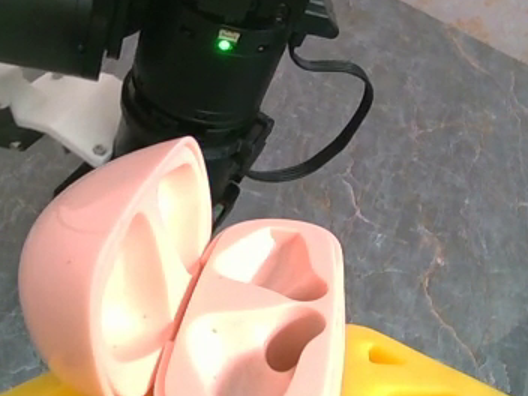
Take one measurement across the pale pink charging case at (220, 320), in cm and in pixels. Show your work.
True span ≈ 3.8 cm
Edge pixels: (26, 320), (344, 320)
Apparent span = 344 - 26 = 318 px
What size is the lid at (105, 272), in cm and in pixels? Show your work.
True span ≈ 3.2 cm
Edge pixels: (65, 381), (153, 145)
Apparent span = sqrt((153 - 65)^2 + (381 - 145)^2) = 252 px
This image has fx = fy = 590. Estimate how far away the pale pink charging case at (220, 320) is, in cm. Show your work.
Distance from the camera = focal length * true span / apparent span = 590 * 3.8 / 318 = 7.1 cm
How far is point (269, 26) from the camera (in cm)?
20.3
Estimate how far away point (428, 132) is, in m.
0.52
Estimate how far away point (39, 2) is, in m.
0.19
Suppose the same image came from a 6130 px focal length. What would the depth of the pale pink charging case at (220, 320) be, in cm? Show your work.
Distance from the camera = focal length * true span / apparent span = 6130 * 3.8 / 318 = 73.3 cm
